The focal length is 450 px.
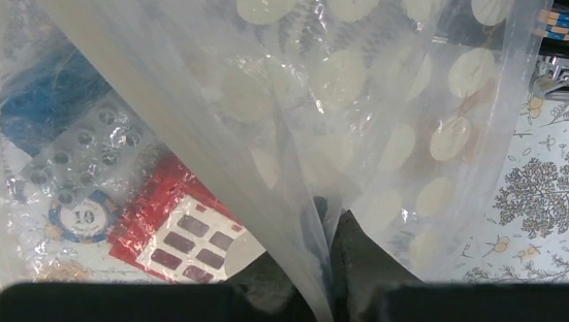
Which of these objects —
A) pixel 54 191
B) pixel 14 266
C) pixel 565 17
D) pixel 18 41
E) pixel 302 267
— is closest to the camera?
pixel 302 267

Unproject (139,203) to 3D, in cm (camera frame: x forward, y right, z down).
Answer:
(28.0, -8.6, 2.6)

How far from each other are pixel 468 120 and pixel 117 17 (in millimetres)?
228

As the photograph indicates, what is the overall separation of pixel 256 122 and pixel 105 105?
0.284 feet

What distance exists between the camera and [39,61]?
0.854 ft

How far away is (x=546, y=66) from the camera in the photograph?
0.255 metres

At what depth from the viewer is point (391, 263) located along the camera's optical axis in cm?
8.8

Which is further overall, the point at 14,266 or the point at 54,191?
the point at 14,266

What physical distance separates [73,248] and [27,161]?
6.6 centimetres

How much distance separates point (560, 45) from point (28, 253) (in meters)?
0.352

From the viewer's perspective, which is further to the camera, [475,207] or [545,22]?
[475,207]

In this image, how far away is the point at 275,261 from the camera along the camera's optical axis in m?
0.093

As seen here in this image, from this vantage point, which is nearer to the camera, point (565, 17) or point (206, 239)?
point (565, 17)

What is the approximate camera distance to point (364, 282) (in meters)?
0.078

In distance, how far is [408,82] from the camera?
269 millimetres

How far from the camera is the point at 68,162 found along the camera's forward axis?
0.901 feet

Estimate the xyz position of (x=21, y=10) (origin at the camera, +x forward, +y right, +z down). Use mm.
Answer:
(255, -143, -82)

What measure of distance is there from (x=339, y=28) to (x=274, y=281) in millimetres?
208

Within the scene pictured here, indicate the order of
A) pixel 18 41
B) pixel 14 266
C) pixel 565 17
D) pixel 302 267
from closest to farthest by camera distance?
pixel 302 267, pixel 565 17, pixel 18 41, pixel 14 266

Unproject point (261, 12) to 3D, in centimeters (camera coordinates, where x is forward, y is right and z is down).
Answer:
(25.7, -1.2, -8.5)

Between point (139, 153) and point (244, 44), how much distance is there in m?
0.091

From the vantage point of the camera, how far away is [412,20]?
0.839 ft

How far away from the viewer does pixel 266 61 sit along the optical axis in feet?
0.873
